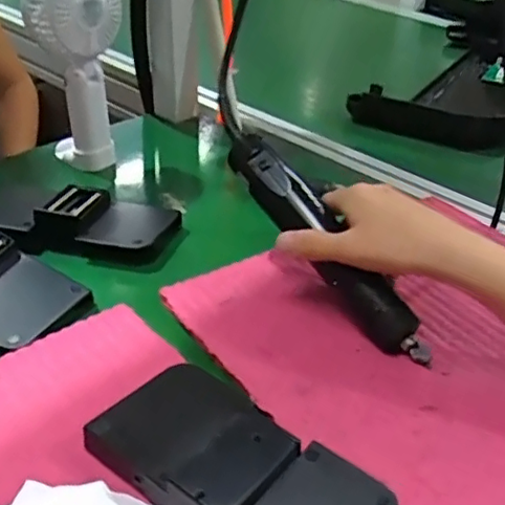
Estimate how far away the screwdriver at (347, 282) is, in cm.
45.9
